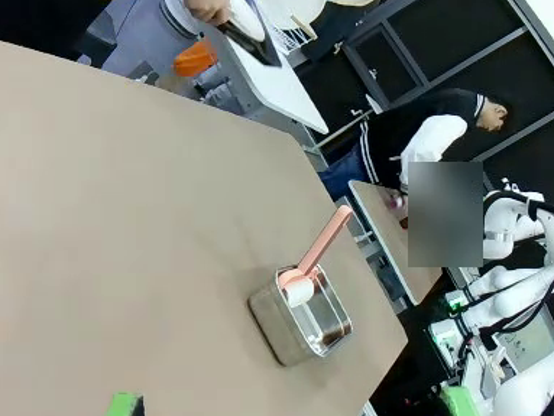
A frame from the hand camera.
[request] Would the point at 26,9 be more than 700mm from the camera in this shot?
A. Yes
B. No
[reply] A
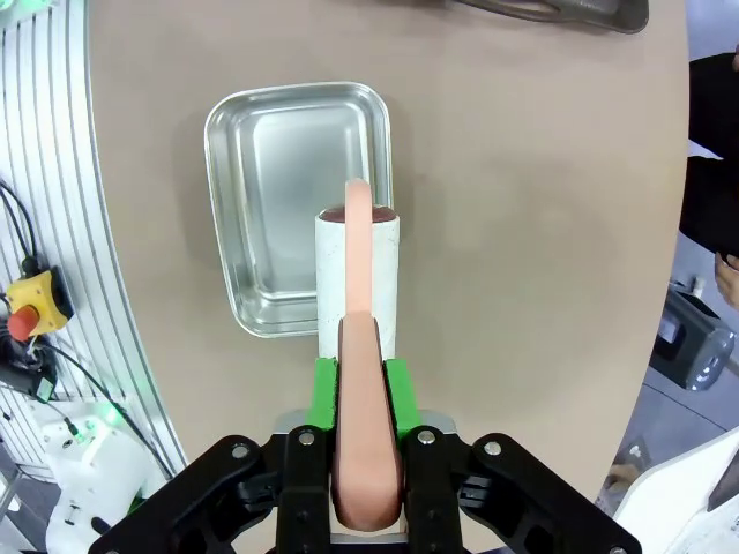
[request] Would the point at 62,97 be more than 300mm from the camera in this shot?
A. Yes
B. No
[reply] A
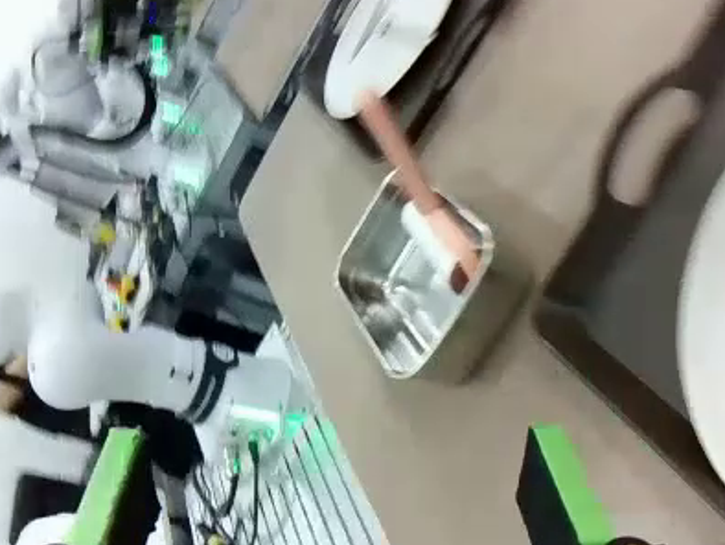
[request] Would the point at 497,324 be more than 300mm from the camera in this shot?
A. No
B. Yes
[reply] B
